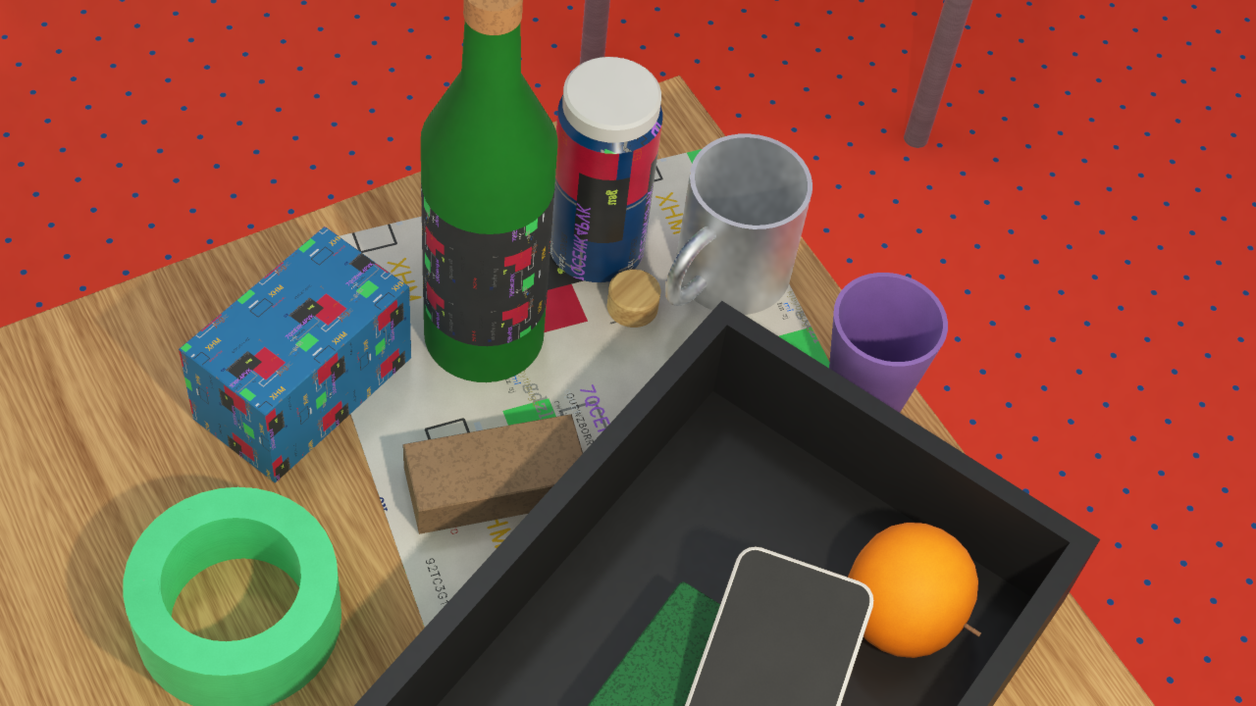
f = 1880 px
* **depth to the cup at (886,333):** 1173 millimeters
* **depth to the cylinder at (633,298):** 1194 millimeters
* **depth to the box at (297,353):** 1083 millimeters
* **depth to the surface at (775,342):** 1116 millimeters
* **depth to the surface at (242,216):** 2010 millimeters
